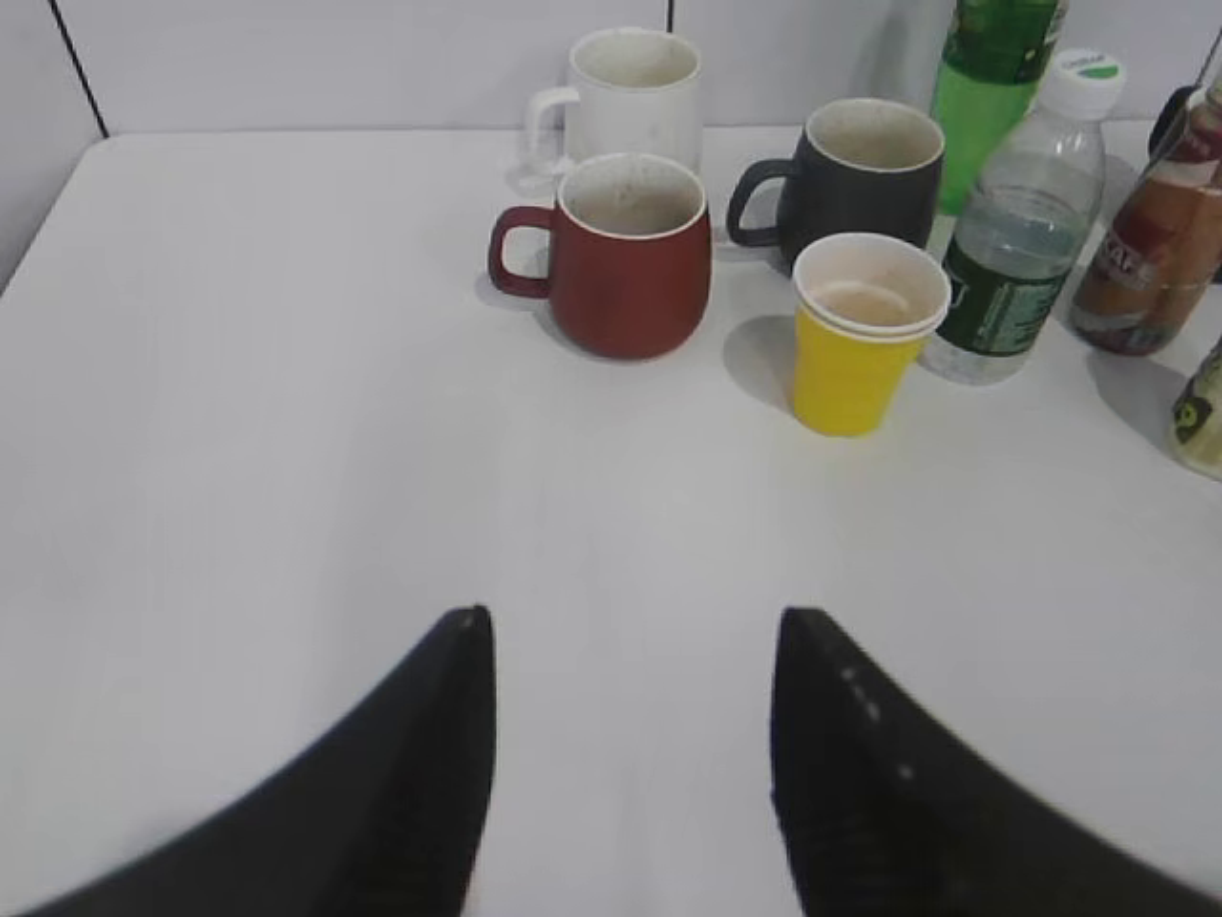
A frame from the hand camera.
From the camera's view, to catch the green bottle near column 999, row 42 before it topples sideways into the red cup, put the support on its right or left side?
A: left B: right
=> A
Looking through the camera, which side of the red cup does the green bottle near column 999, row 42 not sit on, right or left?
A: right B: left
=> B
